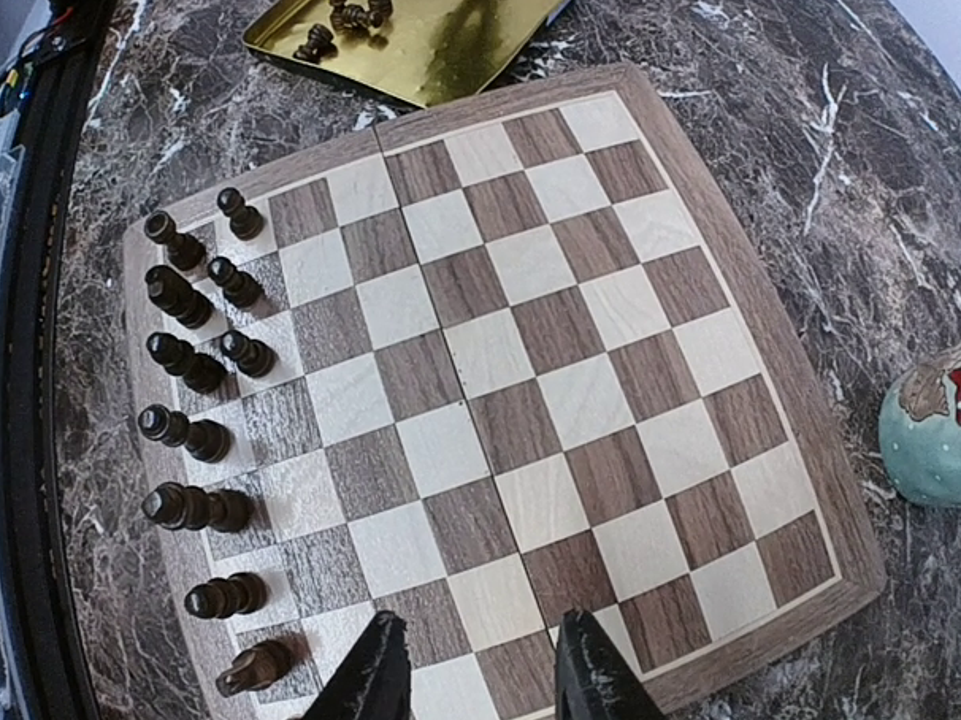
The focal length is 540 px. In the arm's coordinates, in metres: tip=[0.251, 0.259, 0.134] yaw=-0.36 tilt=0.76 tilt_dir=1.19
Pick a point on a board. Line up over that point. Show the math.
Board: at (538, 402)
Going straight down, the gripper lands at: (480, 585)
Error right in the image ≈ 0.022 m
Error up in the image ≈ 0.068 m
Image right, in the arm's axes = (cos(yaw), sin(yaw)) = (cos(-0.36), sin(-0.36)) = (0.936, -0.352)
Image up, in the arm's axes = (-sin(yaw), cos(yaw)) = (0.352, 0.936)
Move = error right · image right + error up · image up = 0.022 · (0.936, -0.352) + 0.068 · (0.352, 0.936) = (0.045, 0.056) m
New position = tip + move = (0.251, 0.259) + (0.045, 0.056) = (0.296, 0.315) m
Distance to move = √(0.045² + 0.056²) = 0.072 m
Already lined up (within 0.02 m)? 0.072 ≥ 0.02, so no
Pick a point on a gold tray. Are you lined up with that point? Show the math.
Gold tray: at (454, 32)
Going straight down, the gripper lands at: (480, 585)
Error right in the image ≈ -0.015 m
Error up in the image ≈ 0.309 m
Image right, in the arm's axes = (cos(yaw), sin(yaw)) = (cos(-0.36), sin(-0.36)) = (0.936, -0.352)
Image up, in the arm's axes = (-sin(yaw), cos(yaw)) = (0.352, 0.936)
Move = error right · image right + error up · image up = -0.015 · (0.936, -0.352) + 0.309 · (0.352, 0.936) = (0.095, 0.295) m
New position = tip + move = (0.251, 0.259) + (0.095, 0.295) = (0.346, 0.554) m
Distance to move = √(0.095² + 0.295²) = 0.310 m
Lined up (within 0.02 m)? 0.310 ≥ 0.02, so no
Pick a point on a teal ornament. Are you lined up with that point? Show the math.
Teal ornament: at (941, 421)
Going straight down, the gripper lands at: (480, 585)
Error right in the image ≈ 0.198 m
Error up in the image ≈ 0.049 m
Image right, in the arm's axes = (cos(yaw), sin(yaw)) = (cos(-0.36), sin(-0.36)) = (0.936, -0.352)
Image up, in the arm's axes = (-sin(yaw), cos(yaw)) = (0.352, 0.936)
Move = error right · image right + error up · image up = 0.198 · (0.936, -0.352) + 0.049 · (0.352, 0.936) = (0.203, -0.024) m
New position = tip + move = (0.251, 0.259) + (0.203, -0.024) = (0.454, 0.235) m
Distance to move = √(0.203² + (-0.024)²) = 0.204 m
Lined up (within 0.02 m)? 0.204 ≥ 0.02, so no
